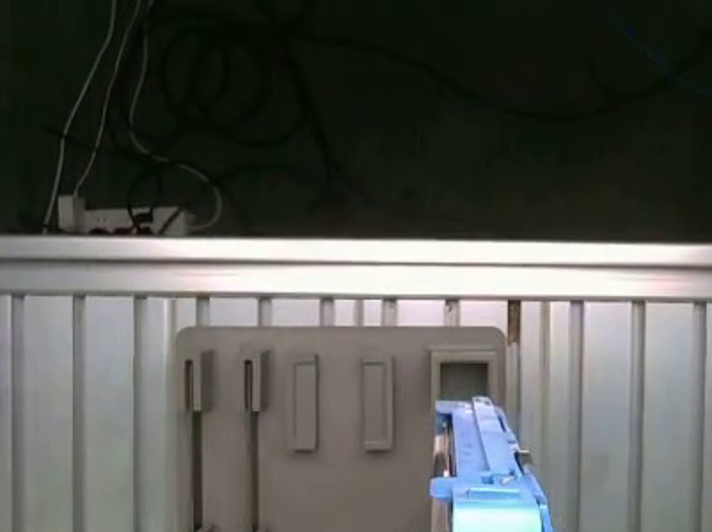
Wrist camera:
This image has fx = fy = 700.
Roughly how far is the point at column 84, row 323 from the point at column 617, row 162 in the actual scene in feet? Leave out the unit.

3.4

Hey, which is nearer the camera, the point at column 116, row 158 or the point at column 84, row 323?

point at column 84, row 323

Find the real distance, not the image one, between the point at column 666, row 236 and the point at column 116, row 158. Give it in feet. Leave out the unit.

3.4

Find the real distance, not the image one, between the point at column 284, row 240 and the point at column 519, row 208. Give it in feet. Leave out the unit.

2.9

the point at column 666, row 236 further than 2.6 feet from cam

Yes

closest to cam between the point at column 284, row 240 and the point at column 519, row 208?

point at column 284, row 240

Find the distance between the point at column 617, row 162 and the camera. Give it in feet. Leave out the unit.

4.1

